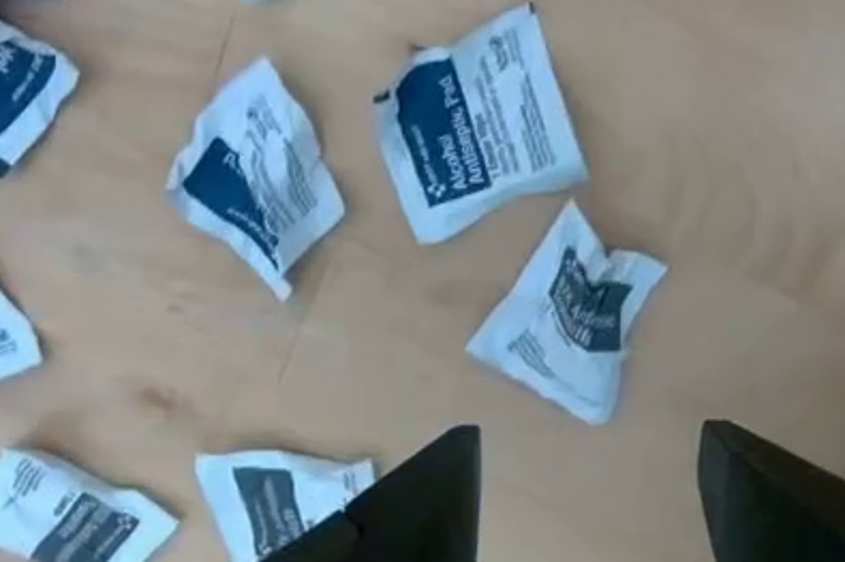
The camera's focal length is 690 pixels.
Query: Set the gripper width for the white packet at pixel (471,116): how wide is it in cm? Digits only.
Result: 4.9
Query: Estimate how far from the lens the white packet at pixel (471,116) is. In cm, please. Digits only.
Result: 17.7
